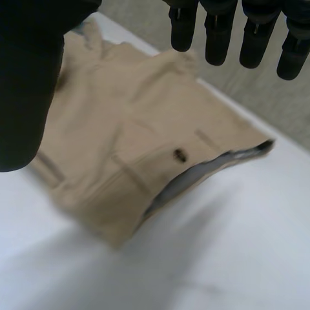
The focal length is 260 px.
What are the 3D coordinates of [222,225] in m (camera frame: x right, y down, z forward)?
(0.098, 0.102, 0.363)

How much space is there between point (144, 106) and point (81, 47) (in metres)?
0.200

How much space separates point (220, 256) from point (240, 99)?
1.433ft

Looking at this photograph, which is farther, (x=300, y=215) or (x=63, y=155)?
(x=300, y=215)

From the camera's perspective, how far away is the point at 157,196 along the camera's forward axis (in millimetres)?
352

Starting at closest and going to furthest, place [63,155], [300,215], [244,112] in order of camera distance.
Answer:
[63,155] < [300,215] < [244,112]

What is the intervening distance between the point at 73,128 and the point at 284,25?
1.634 ft

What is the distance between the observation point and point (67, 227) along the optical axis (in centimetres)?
30.5

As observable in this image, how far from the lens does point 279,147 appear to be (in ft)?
1.770

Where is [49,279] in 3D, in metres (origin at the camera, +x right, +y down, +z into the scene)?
(-0.107, 0.127, 0.266)

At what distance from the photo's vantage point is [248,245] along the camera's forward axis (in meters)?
0.353

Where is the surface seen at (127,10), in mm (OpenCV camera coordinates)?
(-84, -447, 785)

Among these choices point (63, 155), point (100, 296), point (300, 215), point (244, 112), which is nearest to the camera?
point (100, 296)

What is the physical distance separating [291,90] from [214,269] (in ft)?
1.474

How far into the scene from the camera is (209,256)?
328 mm

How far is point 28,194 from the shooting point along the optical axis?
0.317 metres

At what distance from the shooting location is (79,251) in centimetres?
29.1

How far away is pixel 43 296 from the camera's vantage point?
0.254m

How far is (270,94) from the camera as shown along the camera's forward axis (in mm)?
593

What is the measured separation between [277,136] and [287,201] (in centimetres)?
20.7

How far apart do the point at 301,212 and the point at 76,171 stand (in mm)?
372

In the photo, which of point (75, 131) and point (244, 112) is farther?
point (244, 112)
